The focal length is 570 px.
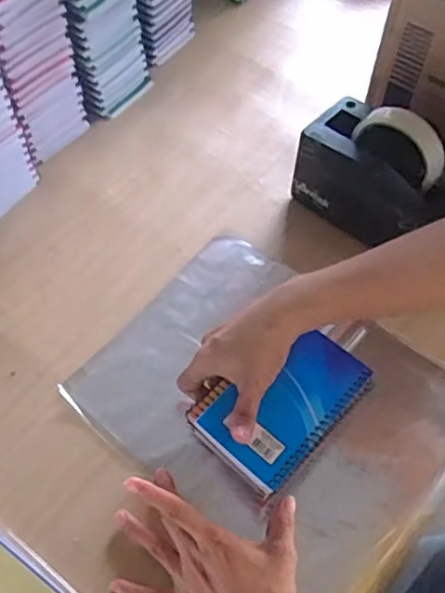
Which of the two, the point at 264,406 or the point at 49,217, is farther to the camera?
the point at 49,217

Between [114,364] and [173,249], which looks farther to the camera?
[173,249]

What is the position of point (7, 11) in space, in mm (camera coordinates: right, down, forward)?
(-217, -284, 594)

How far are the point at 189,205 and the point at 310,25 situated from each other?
15.48 inches

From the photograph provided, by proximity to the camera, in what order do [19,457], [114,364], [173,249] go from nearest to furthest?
[19,457] < [114,364] < [173,249]

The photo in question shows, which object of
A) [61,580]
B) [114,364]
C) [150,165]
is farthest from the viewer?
[150,165]

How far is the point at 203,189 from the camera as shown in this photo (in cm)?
72.7

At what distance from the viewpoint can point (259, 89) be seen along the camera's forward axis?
829 mm

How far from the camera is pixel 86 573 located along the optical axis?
452mm

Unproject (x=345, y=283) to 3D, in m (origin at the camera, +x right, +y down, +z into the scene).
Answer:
(0.089, -0.008, 0.441)

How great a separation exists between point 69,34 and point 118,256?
261mm

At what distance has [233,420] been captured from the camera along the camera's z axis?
1.492ft

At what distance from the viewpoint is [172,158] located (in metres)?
0.754

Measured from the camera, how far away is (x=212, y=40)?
0.910 m

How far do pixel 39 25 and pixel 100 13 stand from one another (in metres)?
0.095

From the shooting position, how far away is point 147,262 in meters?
0.657

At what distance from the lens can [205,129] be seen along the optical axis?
79.0cm

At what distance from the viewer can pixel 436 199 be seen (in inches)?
24.15

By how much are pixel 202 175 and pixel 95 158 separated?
14.0cm

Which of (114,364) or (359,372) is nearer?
(359,372)

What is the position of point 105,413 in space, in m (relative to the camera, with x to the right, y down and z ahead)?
(-0.115, 0.115, 0.549)

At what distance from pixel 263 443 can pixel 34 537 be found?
0.710 feet

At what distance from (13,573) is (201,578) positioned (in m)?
0.161
